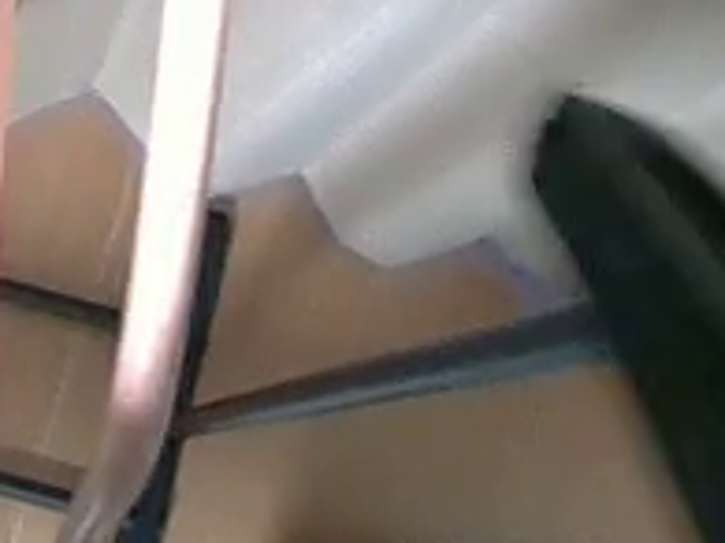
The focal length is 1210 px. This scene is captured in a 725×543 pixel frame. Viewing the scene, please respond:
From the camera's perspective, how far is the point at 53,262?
1003 millimetres

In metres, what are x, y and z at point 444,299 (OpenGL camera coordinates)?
(0.066, -0.023, -1.136)

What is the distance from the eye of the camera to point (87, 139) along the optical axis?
101.8 centimetres

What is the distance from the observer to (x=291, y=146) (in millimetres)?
1048

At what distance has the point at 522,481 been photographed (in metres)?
1.189

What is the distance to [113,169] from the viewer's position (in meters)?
1.030

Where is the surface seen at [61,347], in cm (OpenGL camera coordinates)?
(-25.1, -6.6, -100.3)

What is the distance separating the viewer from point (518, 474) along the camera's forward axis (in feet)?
3.891

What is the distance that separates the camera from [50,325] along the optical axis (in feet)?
3.280

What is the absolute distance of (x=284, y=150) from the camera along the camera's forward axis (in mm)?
1053

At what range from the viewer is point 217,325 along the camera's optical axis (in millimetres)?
1057
